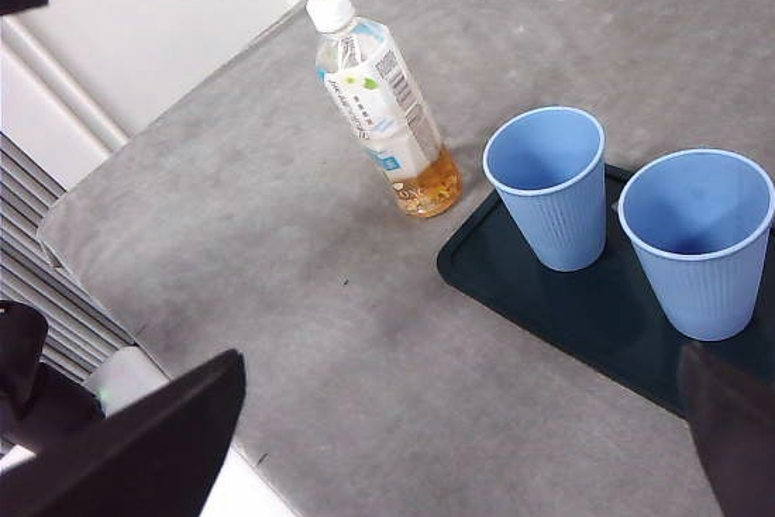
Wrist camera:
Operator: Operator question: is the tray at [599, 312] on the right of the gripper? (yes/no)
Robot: Yes.
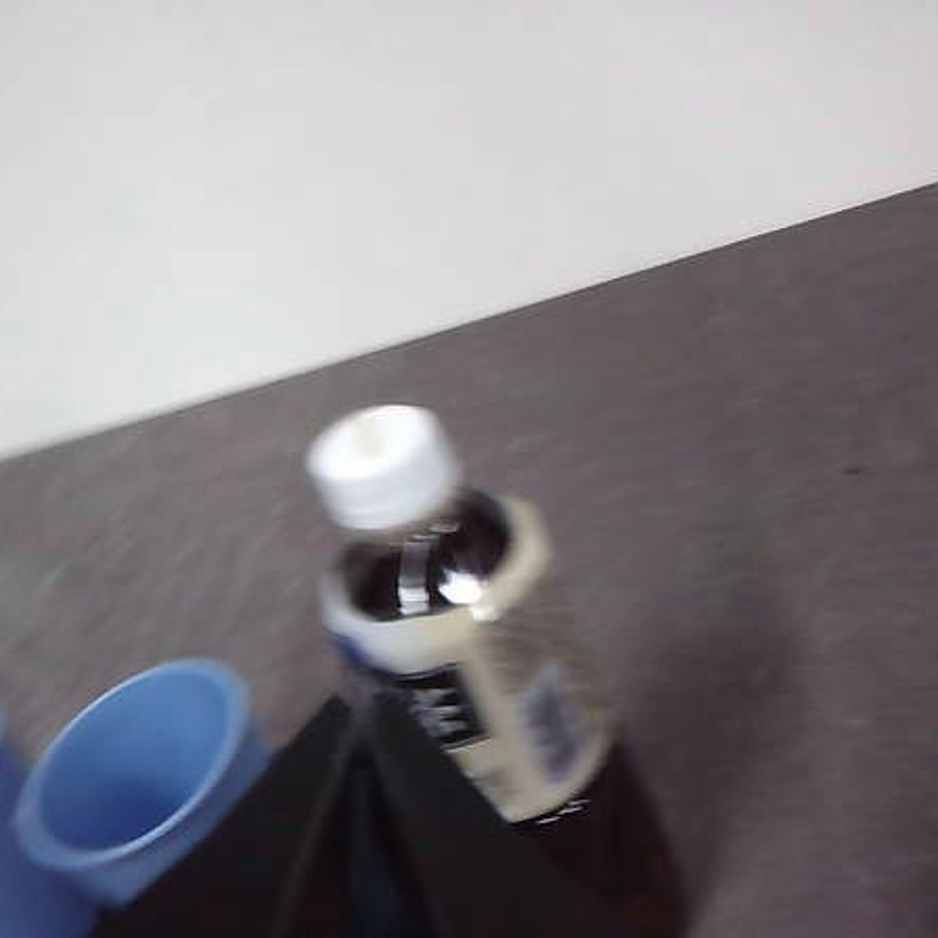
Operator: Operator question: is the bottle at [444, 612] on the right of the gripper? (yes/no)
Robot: Yes.
